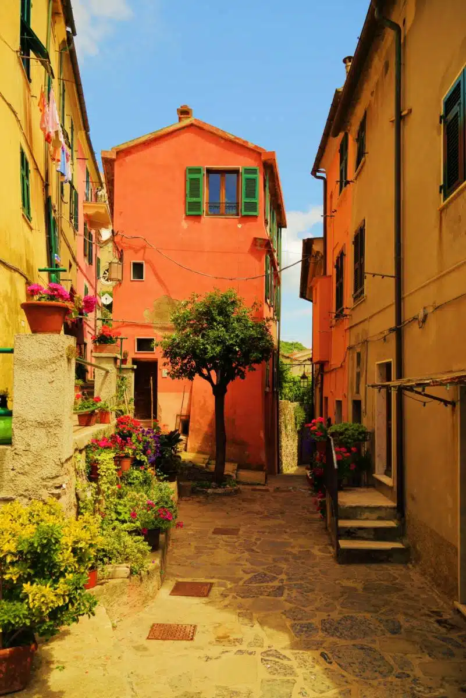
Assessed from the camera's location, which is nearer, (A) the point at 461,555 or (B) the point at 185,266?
(A) the point at 461,555

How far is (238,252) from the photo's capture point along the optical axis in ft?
62.5

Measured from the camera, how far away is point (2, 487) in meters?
5.08

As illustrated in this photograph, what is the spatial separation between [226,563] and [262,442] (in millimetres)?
9825

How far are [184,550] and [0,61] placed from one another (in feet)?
26.1

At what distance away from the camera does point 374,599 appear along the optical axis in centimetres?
693

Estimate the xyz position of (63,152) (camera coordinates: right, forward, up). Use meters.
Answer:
(-3.61, 11.98, 4.19)

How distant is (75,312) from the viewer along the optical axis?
6469mm

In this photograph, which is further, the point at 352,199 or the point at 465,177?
the point at 352,199

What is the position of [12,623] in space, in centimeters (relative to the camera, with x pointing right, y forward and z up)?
(-150, 382, -186)

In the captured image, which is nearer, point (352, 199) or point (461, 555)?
point (461, 555)

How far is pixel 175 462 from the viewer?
13.5 meters

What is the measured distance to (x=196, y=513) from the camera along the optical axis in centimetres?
1223

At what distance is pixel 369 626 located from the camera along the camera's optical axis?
612 centimetres

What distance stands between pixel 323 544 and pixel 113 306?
1164 cm

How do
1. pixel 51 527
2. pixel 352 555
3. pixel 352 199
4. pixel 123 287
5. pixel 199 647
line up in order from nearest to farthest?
pixel 51 527 → pixel 199 647 → pixel 352 555 → pixel 352 199 → pixel 123 287

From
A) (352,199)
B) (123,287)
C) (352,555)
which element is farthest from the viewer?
(123,287)

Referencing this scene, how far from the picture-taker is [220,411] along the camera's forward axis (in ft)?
49.1

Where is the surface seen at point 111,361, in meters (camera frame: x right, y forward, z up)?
(-2.41, 11.13, -0.25)

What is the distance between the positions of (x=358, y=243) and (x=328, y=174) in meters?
5.83

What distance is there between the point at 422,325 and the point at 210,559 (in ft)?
15.6

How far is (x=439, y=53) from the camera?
7.16 m

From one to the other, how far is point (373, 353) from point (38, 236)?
6771 millimetres
